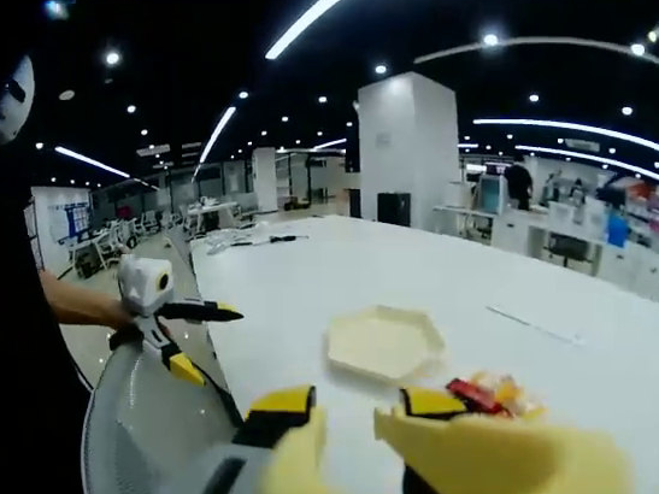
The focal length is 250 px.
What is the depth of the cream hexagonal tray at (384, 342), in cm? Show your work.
Physical size ≈ 20.7 cm
Edges: (328, 334), (442, 351)
Size in the image = √((442 - 328)² + (351 - 334)²) = 115 px
Distance from the camera = focal length · physical size / size in the image = 250 · 20.7 / 115 = 45.0 cm
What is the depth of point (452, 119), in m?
2.992
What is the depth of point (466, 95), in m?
3.158
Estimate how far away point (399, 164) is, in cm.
295.4
